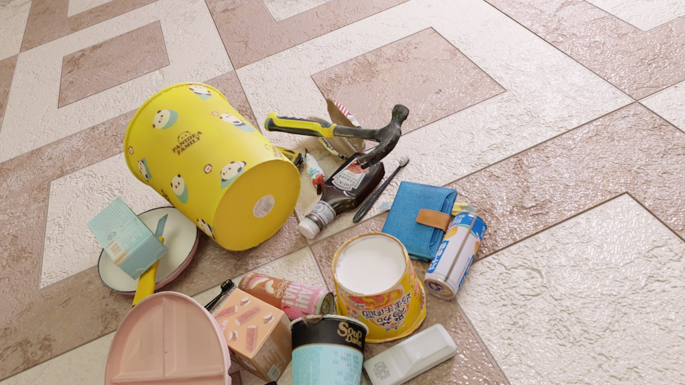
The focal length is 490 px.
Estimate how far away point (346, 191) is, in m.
0.870
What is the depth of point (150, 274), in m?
0.839
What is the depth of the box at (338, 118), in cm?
99.4
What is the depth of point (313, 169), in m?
0.937
